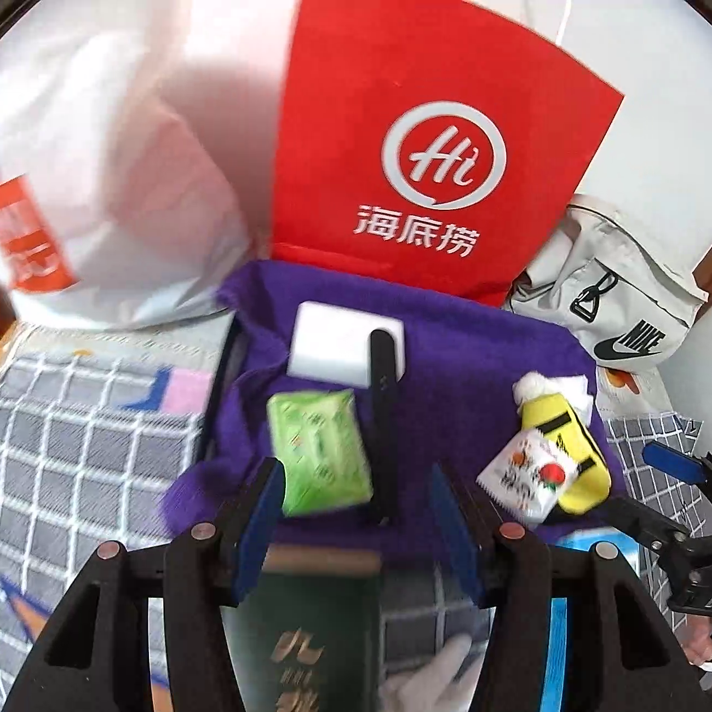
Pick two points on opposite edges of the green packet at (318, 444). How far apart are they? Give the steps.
True size ~ 7.4 cm
Edge pixels: (310, 391), (329, 510)
Apparent size = sqrt((329 - 310)**2 + (510 - 391)**2) = 121 px
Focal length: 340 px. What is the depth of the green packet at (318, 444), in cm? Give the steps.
Distance = focal length * true size / apparent size = 340 * 7.4 / 121 = 20.8 cm
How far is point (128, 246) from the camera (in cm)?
15.3
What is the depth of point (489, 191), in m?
0.202
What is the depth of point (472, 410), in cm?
26.8
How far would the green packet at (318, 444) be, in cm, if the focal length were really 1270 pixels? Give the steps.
Distance = focal length * true size / apparent size = 1270 * 7.4 / 121 = 77.7 cm
